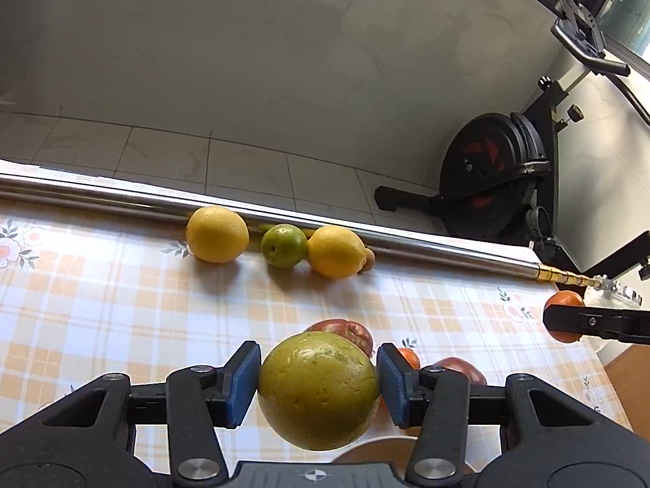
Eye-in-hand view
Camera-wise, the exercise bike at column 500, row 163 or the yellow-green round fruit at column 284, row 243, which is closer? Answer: yellow-green round fruit
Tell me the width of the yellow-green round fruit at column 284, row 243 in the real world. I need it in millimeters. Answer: 47
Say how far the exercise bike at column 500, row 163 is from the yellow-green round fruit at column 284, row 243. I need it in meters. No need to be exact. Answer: 1.10
